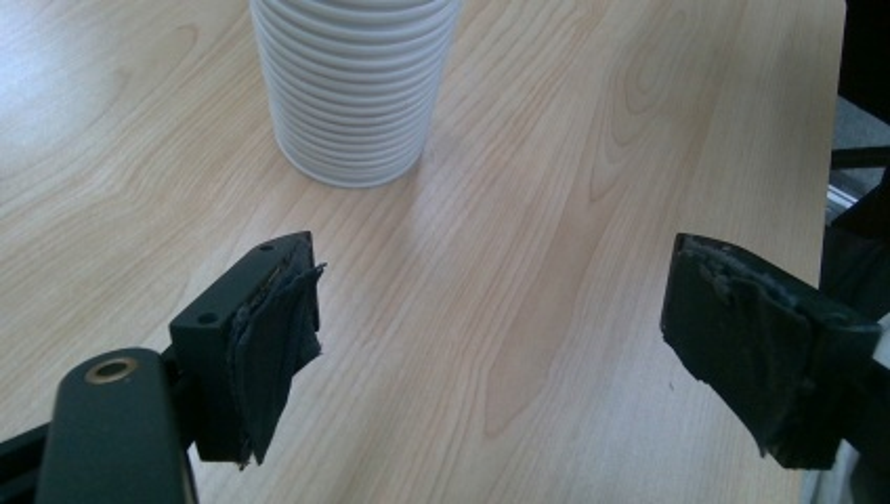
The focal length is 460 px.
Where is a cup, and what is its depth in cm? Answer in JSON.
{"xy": [353, 53], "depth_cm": 14.3}
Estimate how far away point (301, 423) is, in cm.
16.2
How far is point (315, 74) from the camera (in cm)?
15.2
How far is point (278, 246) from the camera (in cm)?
7.5
